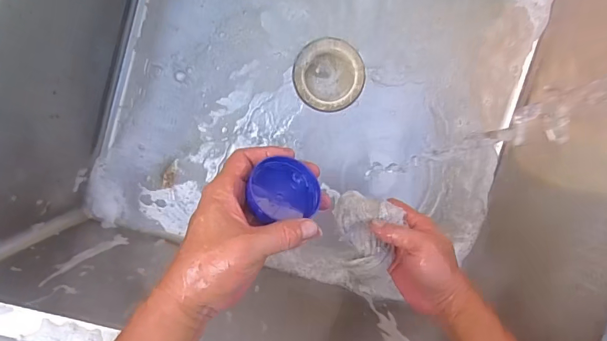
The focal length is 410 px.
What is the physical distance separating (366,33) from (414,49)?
77 mm

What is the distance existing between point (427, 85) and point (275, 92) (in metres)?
0.23

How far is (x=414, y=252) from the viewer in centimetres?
41.7

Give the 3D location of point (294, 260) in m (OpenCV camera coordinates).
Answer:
(-0.014, 0.142, 0.634)

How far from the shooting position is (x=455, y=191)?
64.3 centimetres

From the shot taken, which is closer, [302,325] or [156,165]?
[302,325]

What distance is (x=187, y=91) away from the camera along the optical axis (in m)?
0.60

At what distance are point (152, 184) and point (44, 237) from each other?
167mm

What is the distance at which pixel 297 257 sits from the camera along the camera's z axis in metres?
0.64

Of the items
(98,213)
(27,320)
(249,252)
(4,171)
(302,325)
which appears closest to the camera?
(249,252)

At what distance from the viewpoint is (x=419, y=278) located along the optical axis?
41.8cm

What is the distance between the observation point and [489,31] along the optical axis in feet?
2.01

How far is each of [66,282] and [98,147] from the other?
24.7 centimetres

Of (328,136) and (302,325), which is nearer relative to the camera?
(302,325)

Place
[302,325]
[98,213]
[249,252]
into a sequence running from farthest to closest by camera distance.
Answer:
[98,213]
[302,325]
[249,252]

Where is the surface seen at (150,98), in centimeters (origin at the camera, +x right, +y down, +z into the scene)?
(-22.5, -10.7, 59.9)

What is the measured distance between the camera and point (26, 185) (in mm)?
444

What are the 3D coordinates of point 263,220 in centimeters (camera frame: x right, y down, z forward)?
(-3.2, 4.0, 32.9)

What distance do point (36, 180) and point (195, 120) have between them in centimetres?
22.4

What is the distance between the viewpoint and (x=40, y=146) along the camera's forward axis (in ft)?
1.47

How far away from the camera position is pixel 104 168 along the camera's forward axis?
1.956 feet

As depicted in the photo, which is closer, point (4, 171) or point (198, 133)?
point (4, 171)

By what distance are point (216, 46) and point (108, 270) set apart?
342 mm
